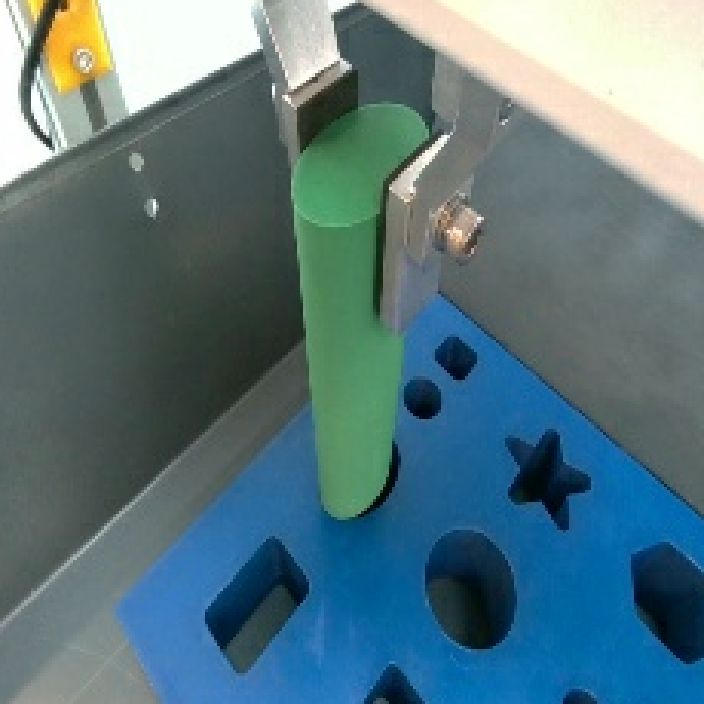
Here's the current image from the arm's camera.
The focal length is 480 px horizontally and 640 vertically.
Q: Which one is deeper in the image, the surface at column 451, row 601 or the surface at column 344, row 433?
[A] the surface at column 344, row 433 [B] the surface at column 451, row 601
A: [B]
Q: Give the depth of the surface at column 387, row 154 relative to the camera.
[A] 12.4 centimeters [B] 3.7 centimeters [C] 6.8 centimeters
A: [A]
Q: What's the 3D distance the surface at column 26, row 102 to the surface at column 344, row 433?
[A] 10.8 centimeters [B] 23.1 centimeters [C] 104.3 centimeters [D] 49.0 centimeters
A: [B]
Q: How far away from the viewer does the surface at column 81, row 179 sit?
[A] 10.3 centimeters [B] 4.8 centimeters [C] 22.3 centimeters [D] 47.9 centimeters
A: [C]
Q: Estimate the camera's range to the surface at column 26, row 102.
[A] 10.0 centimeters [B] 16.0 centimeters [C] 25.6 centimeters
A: [C]
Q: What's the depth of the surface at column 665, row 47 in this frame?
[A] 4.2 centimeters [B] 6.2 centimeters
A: [B]
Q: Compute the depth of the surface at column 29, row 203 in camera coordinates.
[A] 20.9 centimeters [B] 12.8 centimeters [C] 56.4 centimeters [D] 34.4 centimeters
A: [A]
